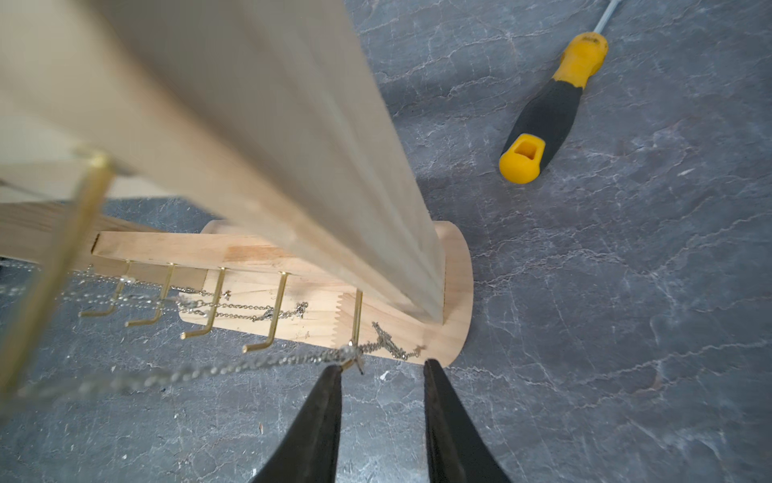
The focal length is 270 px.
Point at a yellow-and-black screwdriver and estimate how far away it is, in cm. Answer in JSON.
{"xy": [547, 113], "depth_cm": 17.5}
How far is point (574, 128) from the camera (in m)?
0.20
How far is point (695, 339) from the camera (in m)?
0.14
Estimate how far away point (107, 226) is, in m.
0.18
